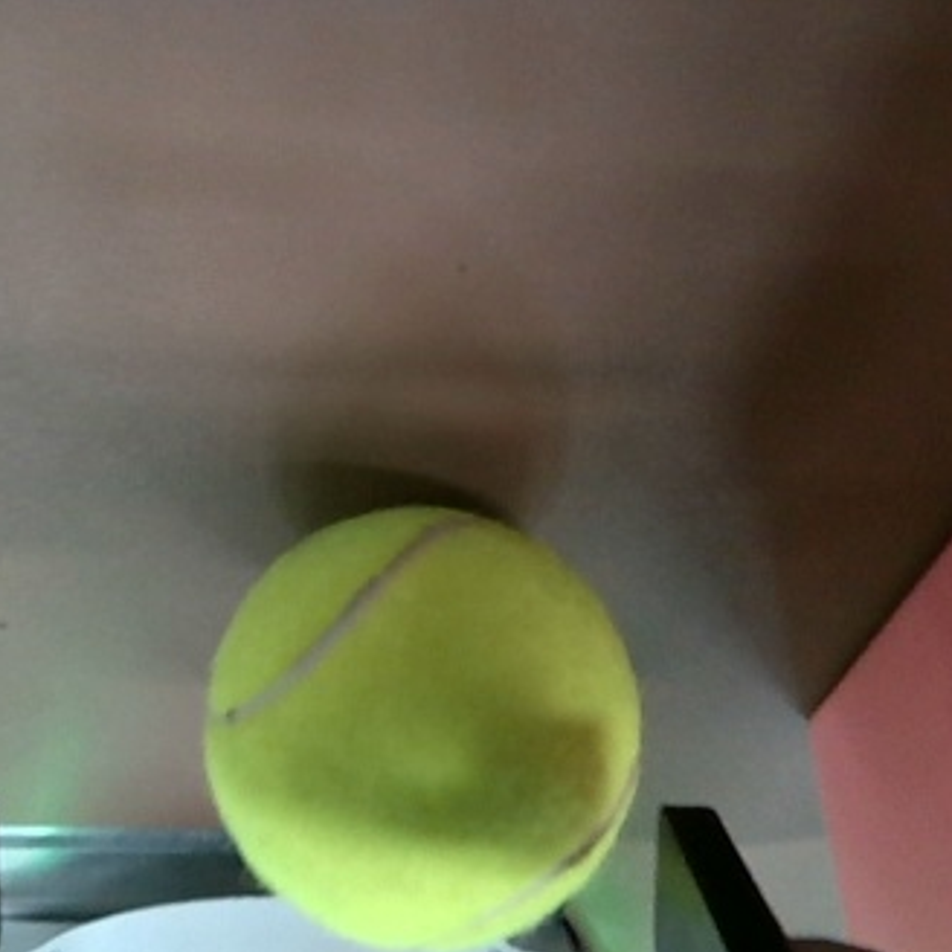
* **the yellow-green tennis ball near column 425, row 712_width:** 6 centimeters
